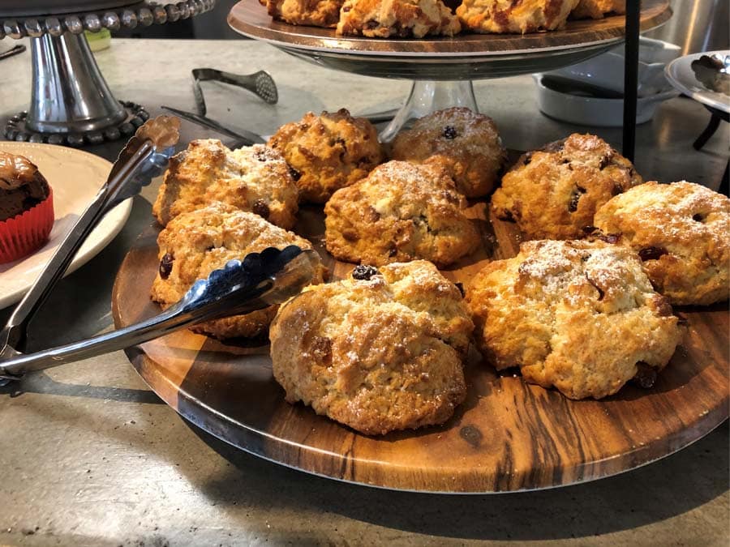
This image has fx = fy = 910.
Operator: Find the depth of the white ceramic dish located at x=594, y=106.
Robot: about 29.0 inches
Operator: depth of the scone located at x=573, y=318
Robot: about 18.1 inches
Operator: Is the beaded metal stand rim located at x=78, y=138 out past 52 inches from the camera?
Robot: nope
